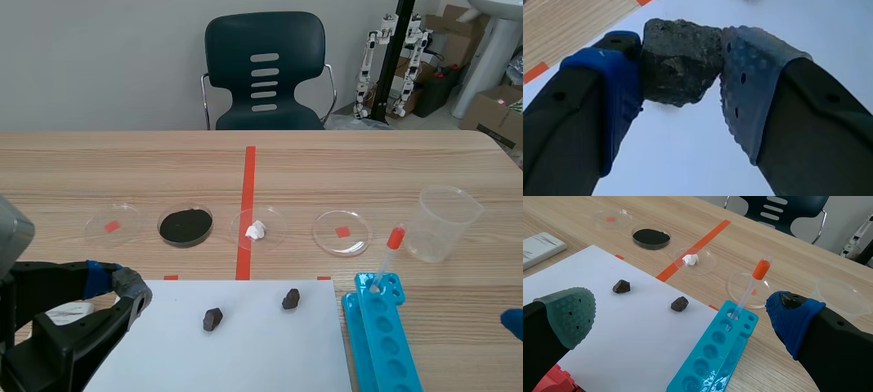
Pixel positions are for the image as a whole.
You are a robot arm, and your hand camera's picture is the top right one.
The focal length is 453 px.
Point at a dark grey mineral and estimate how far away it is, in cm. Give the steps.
Position in the image: (676, 62)
Edges: (641, 61), (723, 65)
Size in pixels = sqrt((723 - 641)**2 + (65 - 61)**2) = 82 px
Physical size ~ 2.6 cm
Depth = focal length * physical size / size in pixels = 453 * 2.6 / 82 = 14.4 cm
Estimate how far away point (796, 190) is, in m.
0.107
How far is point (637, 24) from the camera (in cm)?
33.1
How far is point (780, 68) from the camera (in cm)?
11.0
